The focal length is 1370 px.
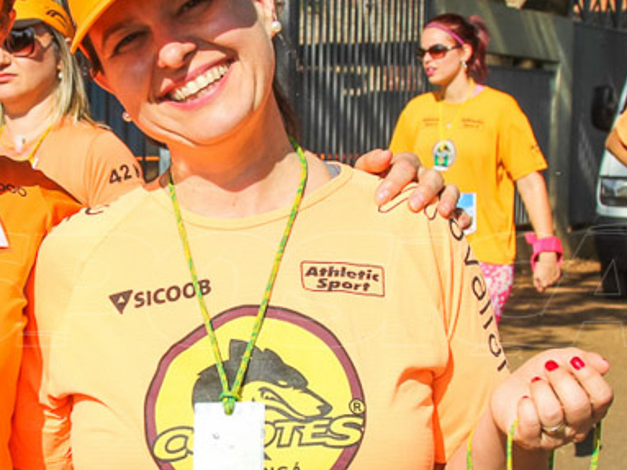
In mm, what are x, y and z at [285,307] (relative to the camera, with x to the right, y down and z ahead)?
(-39, 99, 1894)

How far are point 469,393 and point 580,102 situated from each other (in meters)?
17.4

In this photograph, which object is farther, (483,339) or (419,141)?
(419,141)

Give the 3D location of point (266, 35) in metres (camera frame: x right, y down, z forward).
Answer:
(-0.07, -0.29, 2.02)

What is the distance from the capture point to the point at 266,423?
1.82 m

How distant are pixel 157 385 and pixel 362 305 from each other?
0.30m

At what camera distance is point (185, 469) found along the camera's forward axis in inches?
72.1

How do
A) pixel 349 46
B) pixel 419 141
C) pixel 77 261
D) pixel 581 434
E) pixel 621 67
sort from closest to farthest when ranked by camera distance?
pixel 581 434
pixel 77 261
pixel 419 141
pixel 349 46
pixel 621 67

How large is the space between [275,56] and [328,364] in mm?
520

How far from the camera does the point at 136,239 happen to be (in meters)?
1.99

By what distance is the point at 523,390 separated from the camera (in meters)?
1.72

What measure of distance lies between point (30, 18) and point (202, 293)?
2.22 metres

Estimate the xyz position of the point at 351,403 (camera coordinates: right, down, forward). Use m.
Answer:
(0.05, 0.22, 1.84)

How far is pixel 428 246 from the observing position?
1949 millimetres

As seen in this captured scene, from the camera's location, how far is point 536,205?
253 inches

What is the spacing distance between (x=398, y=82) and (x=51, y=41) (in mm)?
9085

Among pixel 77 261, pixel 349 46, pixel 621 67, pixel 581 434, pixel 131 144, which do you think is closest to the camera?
pixel 581 434

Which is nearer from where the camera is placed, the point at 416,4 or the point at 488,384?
the point at 488,384

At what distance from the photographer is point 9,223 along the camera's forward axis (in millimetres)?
2142

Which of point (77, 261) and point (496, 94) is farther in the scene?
point (496, 94)

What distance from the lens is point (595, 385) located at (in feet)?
5.46

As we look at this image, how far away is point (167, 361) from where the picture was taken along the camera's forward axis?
1.88 metres

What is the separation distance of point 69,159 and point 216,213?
1.90 m
